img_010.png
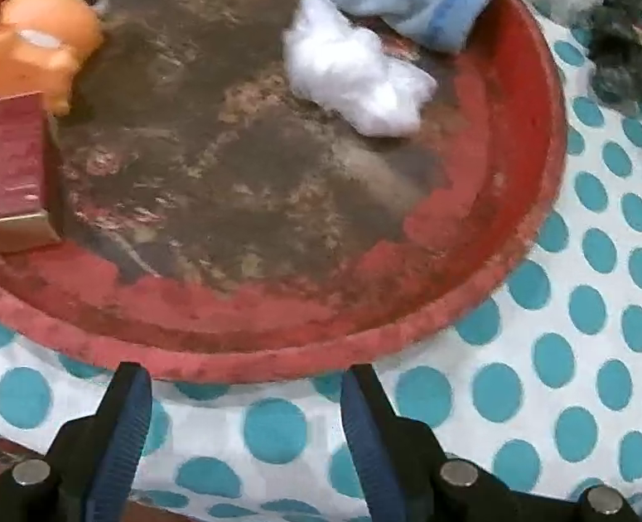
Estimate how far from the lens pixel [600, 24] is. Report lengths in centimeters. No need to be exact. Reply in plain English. 27 cm from the camera.
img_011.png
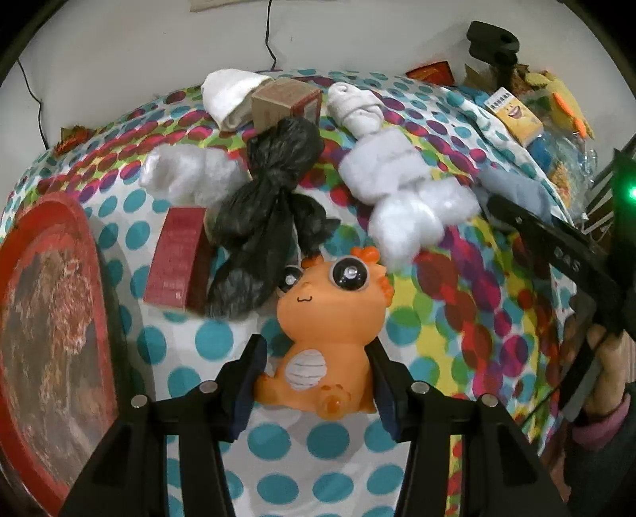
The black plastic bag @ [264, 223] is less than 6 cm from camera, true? no
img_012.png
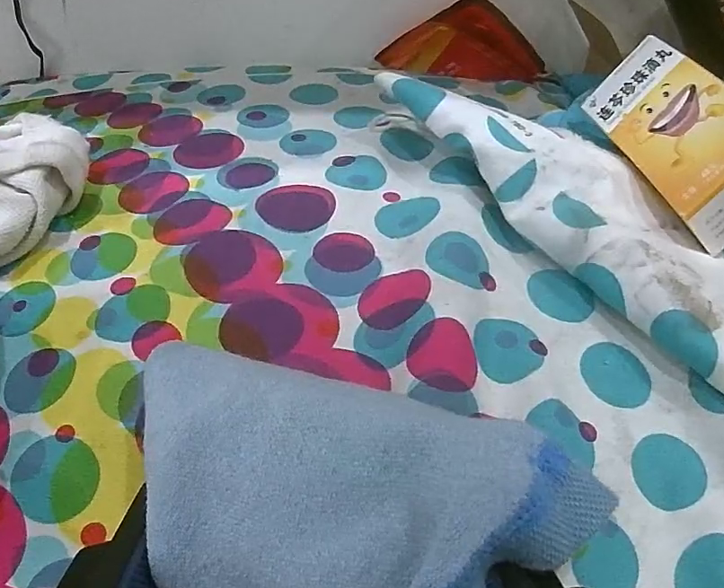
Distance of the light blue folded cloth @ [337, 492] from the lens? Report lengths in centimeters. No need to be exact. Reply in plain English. The depth is 9 cm.
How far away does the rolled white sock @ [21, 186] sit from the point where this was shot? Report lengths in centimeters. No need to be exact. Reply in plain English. The camera is 16 cm from the rolled white sock @ [21, 186].
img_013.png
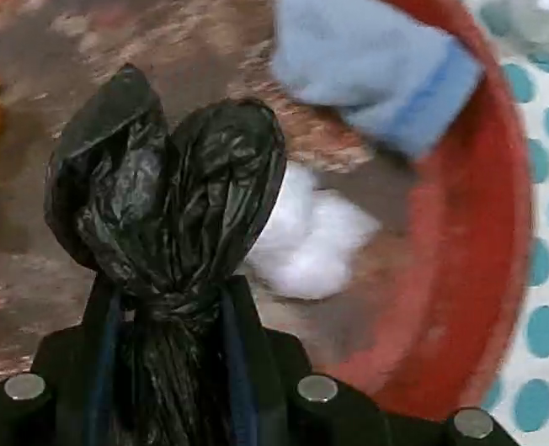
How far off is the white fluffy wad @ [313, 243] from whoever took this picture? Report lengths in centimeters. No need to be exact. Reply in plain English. Around 18 cm.
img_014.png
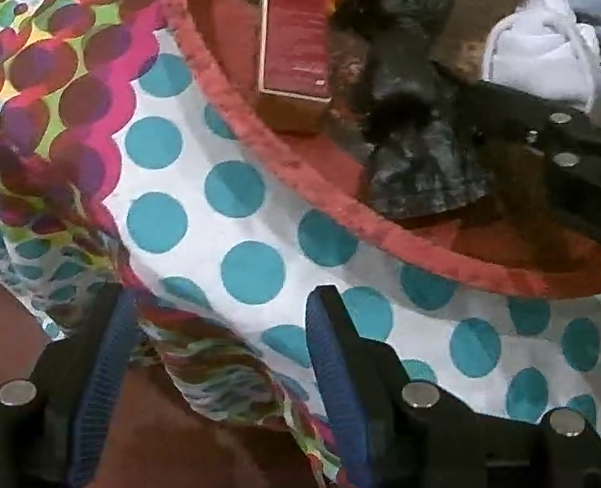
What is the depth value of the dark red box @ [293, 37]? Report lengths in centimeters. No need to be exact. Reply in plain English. The dark red box @ [293, 37] sits about 19 cm away.
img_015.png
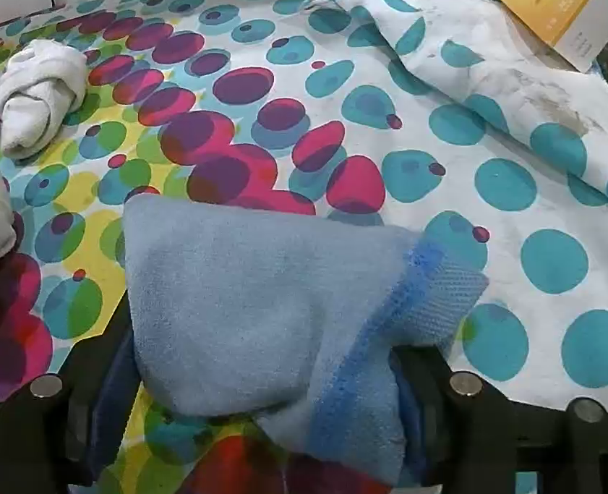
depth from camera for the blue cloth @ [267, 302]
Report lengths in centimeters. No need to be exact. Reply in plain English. The blue cloth @ [267, 302] sits about 10 cm away.
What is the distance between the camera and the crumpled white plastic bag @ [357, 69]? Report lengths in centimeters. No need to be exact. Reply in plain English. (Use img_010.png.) The crumpled white plastic bag @ [357, 69] sits about 20 cm away.
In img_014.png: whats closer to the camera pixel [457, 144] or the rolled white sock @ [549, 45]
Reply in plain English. The rolled white sock @ [549, 45] is in front.
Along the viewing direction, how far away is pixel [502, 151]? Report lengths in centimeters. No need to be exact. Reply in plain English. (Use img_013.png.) Its depth is about 20 cm.
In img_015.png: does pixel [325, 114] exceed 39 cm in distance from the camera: no
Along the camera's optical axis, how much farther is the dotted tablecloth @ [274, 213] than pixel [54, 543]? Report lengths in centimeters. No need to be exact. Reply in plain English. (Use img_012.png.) 9 cm farther.
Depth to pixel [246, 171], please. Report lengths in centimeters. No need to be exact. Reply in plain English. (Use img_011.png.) I'd estimate 14 cm.
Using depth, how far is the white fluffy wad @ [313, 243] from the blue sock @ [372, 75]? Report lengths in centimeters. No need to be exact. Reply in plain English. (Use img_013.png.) Estimated: 7 cm.
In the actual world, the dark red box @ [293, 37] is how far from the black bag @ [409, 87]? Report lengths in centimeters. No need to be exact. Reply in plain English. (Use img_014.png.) Around 5 cm, point to point.
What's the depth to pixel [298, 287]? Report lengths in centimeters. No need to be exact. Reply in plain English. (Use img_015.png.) Somewhere near 10 cm.
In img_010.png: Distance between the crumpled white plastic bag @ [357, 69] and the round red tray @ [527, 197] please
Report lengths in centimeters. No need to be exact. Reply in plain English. About 9 cm, straight-line.
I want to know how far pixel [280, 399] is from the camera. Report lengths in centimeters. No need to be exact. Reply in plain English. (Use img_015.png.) Around 9 cm.
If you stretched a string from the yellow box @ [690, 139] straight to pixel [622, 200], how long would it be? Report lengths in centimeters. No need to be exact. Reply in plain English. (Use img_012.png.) Best guess: 4 cm.
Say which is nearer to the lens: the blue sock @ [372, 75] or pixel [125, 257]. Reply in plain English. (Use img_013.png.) Pixel [125, 257] is closer to the camera.
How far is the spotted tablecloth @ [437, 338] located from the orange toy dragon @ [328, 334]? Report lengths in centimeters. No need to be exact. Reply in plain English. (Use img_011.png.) The distance is about 9 cm.
